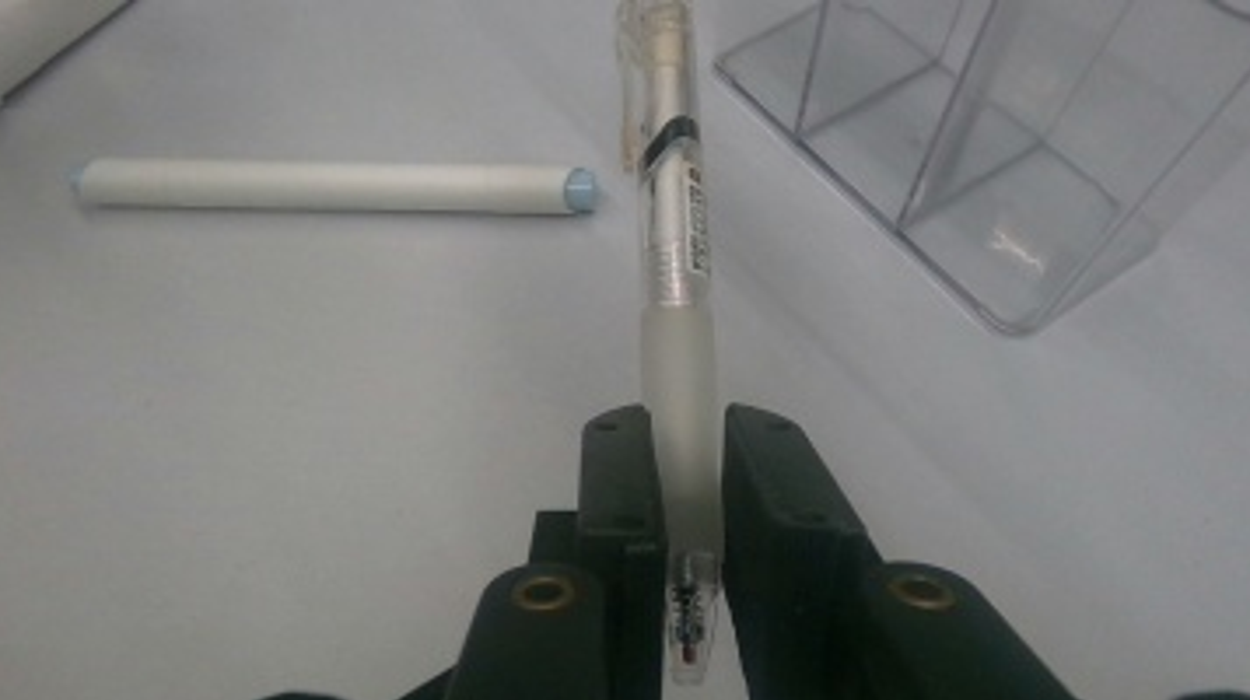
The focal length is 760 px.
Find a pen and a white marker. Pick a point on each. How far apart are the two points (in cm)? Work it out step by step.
Pen: pixel (656, 40), depth ≈ 14.2 cm
White marker: pixel (120, 183), depth ≈ 20.8 cm
Difference across the image ≈ 14.3 cm
Depth difference = 20.8 - 14.2 = 6.6 cm
Total distance = sqrt(difference across the image^2 + depth difference^2) = sqrt(14.3^2 + 6.6^2) = 15.7 cm
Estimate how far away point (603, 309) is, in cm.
19.6
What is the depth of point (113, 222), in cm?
21.4
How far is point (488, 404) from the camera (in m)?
0.185
